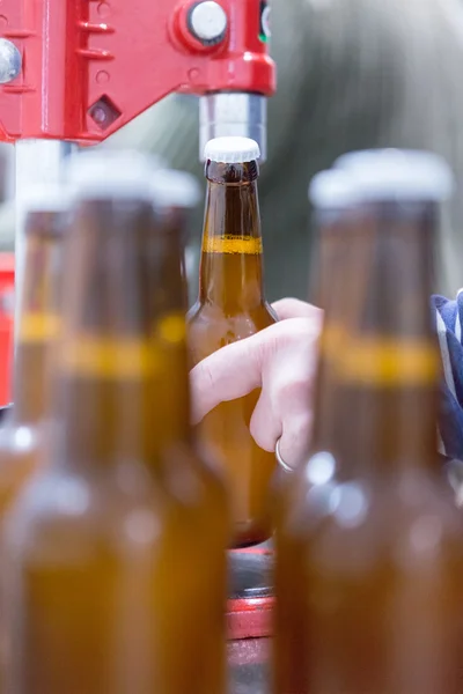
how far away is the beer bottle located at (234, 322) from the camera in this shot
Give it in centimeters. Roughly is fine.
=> The beer bottle located at (234, 322) sits about 66 cm away.
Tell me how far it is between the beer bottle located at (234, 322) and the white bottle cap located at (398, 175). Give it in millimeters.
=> I get 290 mm.
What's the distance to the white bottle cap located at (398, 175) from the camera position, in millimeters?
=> Roughly 379 mm from the viewpoint.
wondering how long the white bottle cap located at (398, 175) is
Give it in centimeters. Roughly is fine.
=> 4 cm or so.
